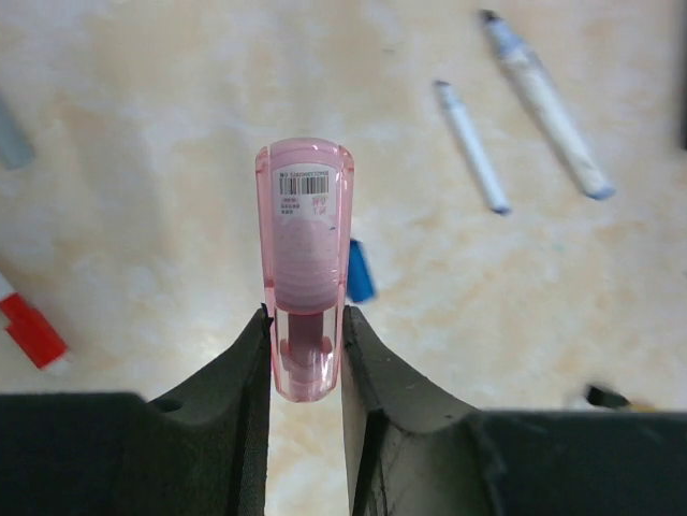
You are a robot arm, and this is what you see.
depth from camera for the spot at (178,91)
8.2 inches
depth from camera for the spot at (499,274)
11.7 inches
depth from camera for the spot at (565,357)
13.0 inches
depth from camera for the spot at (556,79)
11.4 inches
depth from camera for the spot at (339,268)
5.4 inches
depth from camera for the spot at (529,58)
10.5 inches
